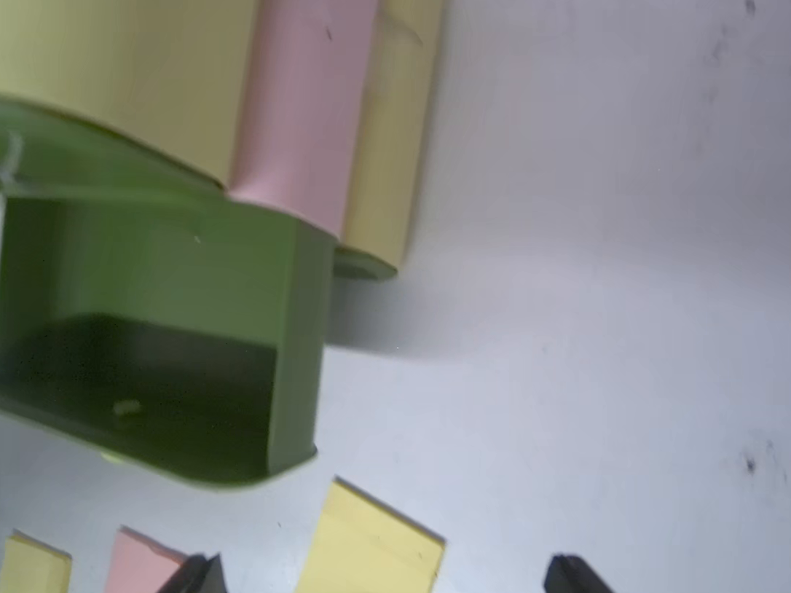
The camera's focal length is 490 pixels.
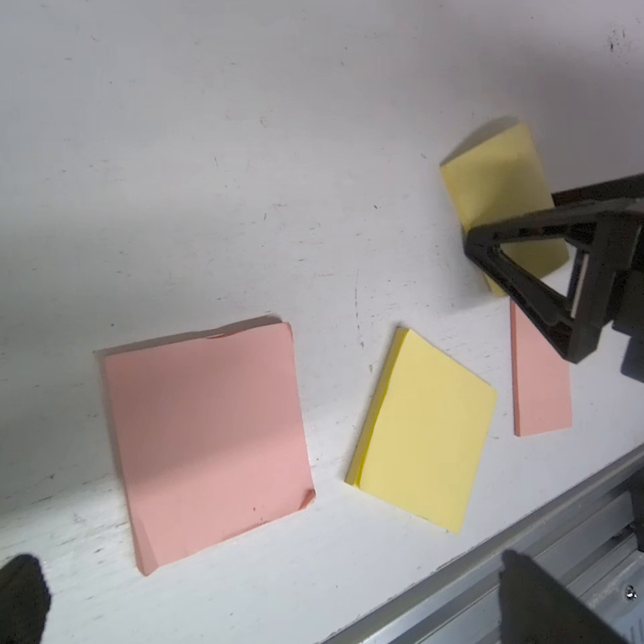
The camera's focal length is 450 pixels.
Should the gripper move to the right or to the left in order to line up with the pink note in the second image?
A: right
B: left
B: left
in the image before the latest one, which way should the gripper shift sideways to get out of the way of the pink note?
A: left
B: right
B: right
